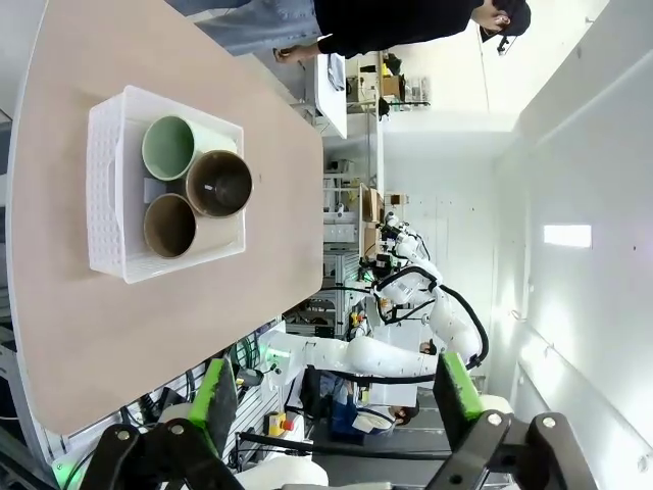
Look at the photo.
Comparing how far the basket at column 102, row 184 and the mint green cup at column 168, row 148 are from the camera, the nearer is the basket.
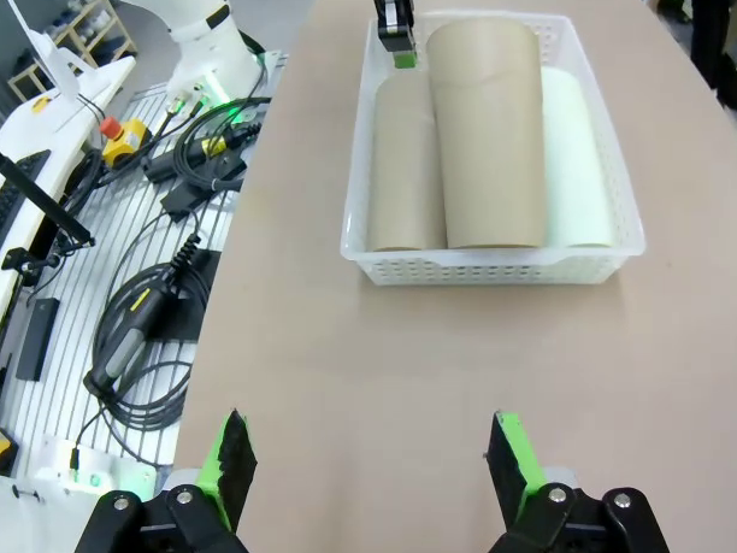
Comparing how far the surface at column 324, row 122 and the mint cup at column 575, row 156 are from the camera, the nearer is the mint cup at column 575, row 156.
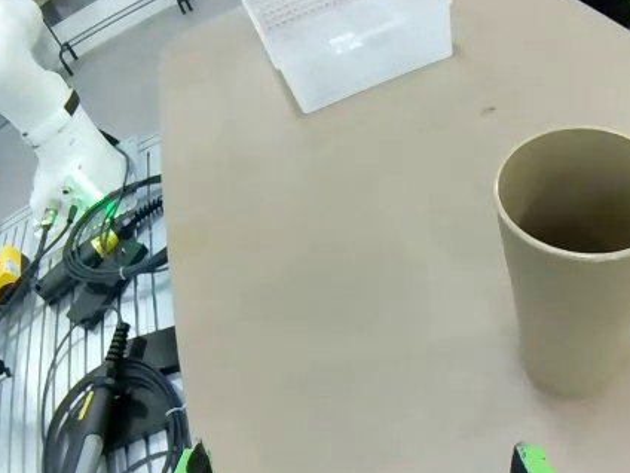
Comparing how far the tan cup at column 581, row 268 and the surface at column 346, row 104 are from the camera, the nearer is the tan cup at column 581, row 268.
